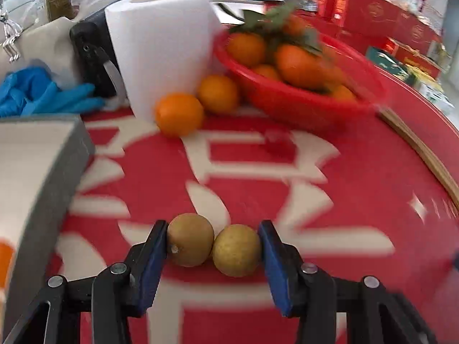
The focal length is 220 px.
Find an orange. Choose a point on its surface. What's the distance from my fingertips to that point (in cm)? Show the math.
Where the fingertips would meet: pixel (212, 228), depth: about 13.1 cm
Orange: pixel (179, 114), depth: about 15.9 cm
Forward = object depth - fingertip depth = 15.9 - 13.1 = 2.8 cm
Right of the fingertips: about -2.5 cm
Down from the fingertips: about -7.7 cm
Distance = sqrt(forward^2 + right^2 + down^2) = sqrt(2.8^2 + (-2.5)^2 + (-7.7)^2) = 8.6 cm
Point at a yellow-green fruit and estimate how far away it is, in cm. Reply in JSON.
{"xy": [237, 244], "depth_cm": 10.1}
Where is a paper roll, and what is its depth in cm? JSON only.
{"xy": [161, 32], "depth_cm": 12.7}
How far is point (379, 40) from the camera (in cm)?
89.0
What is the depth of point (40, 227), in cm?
10.7
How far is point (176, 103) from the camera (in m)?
0.159
